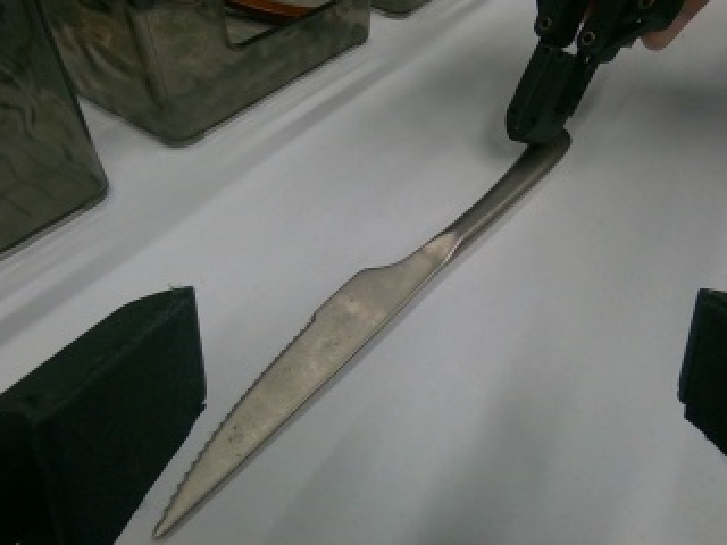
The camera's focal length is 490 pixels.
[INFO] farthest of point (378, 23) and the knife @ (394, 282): Point (378, 23)
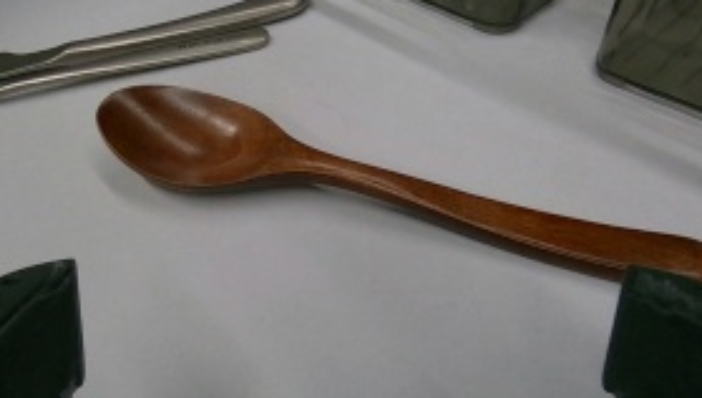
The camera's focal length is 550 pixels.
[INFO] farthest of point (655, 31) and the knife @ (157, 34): The knife @ (157, 34)
